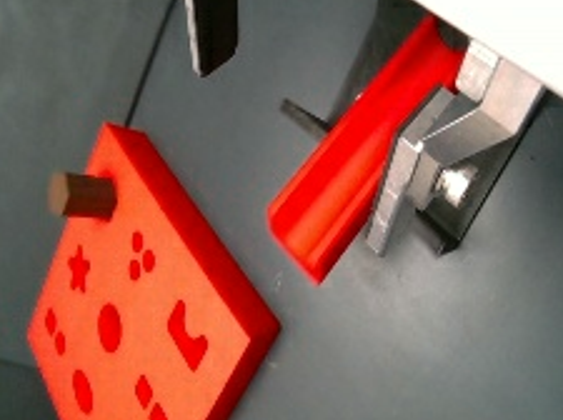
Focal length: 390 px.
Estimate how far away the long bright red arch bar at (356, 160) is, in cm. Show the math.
Real span ≈ 14.9 cm
Edges: (289, 251), (444, 45)
Span in the image = sqrt((444 - 289)^2 + (251 - 45)^2) = 258 px
Depth = focal length * real span / span in the image = 390 * 14.9 / 258 = 22.5 cm
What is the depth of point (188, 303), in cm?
32.8
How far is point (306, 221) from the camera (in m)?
0.22
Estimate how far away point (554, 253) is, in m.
0.24
